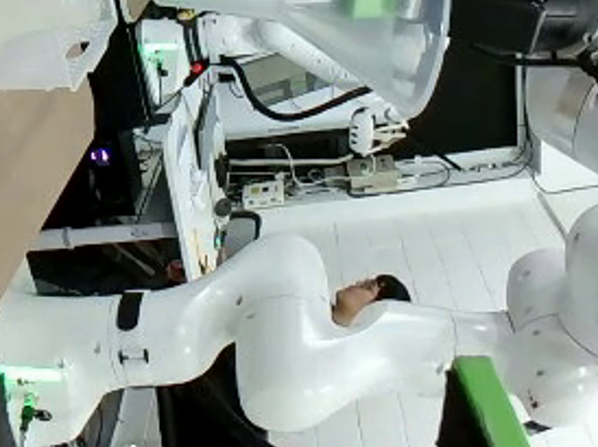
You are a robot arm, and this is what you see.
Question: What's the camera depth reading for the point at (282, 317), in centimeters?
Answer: 82

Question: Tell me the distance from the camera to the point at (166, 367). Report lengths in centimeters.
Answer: 86

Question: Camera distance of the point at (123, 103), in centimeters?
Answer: 190

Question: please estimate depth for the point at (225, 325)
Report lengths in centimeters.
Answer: 87

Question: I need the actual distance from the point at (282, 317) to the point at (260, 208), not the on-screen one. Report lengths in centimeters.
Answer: 422

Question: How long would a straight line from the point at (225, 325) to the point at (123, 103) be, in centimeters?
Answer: 116

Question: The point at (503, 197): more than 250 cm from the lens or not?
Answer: Yes

